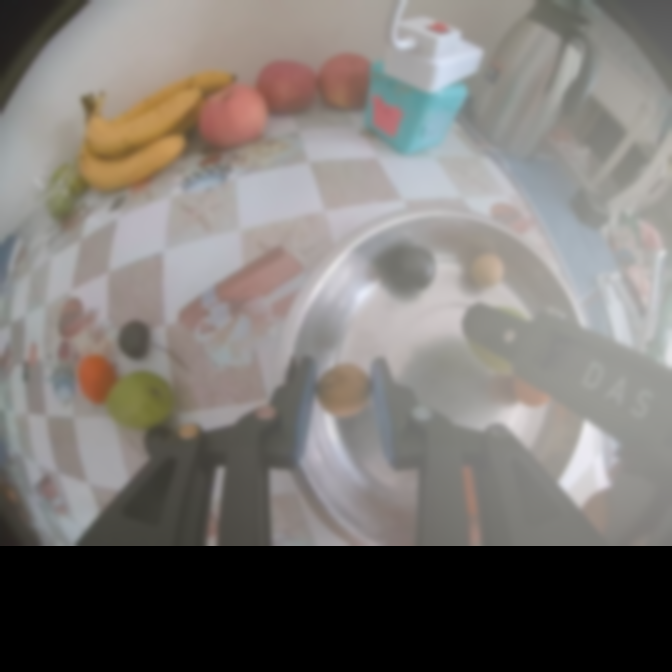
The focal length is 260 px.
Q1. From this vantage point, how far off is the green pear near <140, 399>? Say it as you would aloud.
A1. Eleven centimetres

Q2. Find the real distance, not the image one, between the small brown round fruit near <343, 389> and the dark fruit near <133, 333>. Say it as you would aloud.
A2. Fourteen centimetres

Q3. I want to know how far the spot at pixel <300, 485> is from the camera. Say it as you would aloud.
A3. Ten centimetres

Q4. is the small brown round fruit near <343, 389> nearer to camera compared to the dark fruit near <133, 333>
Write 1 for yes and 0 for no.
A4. 1

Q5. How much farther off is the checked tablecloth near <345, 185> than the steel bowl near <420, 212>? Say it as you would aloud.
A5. Four centimetres

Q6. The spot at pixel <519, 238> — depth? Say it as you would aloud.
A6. Sixteen centimetres

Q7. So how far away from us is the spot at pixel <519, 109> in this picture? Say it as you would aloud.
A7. Twenty-one centimetres

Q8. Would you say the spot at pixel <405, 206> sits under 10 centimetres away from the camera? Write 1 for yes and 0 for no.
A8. 0

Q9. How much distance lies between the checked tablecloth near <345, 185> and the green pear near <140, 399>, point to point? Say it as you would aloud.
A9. Twenty-two centimetres

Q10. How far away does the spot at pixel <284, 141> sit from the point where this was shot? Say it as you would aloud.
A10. Twenty-two centimetres

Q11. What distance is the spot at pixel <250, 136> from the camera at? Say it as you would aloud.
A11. Twenty-one centimetres

